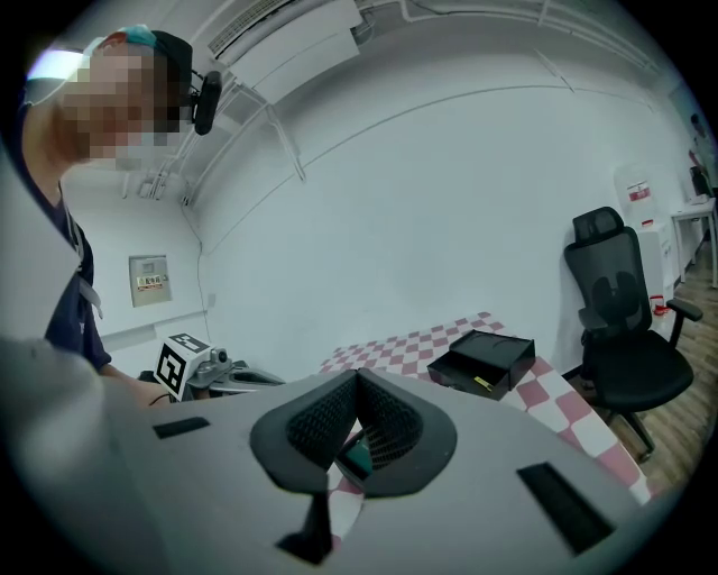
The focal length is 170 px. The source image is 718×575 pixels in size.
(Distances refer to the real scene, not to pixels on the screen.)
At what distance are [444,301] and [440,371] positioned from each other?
0.493 meters

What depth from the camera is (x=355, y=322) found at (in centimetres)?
110.8

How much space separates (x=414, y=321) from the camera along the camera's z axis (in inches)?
38.47

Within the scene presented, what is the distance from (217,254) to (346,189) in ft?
5.580

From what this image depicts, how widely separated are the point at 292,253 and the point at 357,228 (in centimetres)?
54.2

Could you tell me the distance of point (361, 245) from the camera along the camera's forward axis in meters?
1.032

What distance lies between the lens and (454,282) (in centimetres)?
87.3

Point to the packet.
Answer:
(359, 457)

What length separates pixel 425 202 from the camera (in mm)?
874

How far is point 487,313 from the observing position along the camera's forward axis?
0.787 meters

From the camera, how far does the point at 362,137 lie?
0.941 metres

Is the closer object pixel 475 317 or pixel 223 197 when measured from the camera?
pixel 475 317

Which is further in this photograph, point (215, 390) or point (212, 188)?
point (212, 188)

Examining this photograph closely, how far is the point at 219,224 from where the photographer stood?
154.8 centimetres

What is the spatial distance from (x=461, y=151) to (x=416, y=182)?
0.355 m

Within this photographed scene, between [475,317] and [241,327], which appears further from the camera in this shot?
[241,327]

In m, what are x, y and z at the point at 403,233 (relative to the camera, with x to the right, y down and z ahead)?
(0.255, -0.305, 0.939)

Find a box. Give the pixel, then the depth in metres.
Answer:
(484,363), 0.381 metres

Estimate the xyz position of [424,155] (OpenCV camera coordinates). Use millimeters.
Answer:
(394, -784, 835)
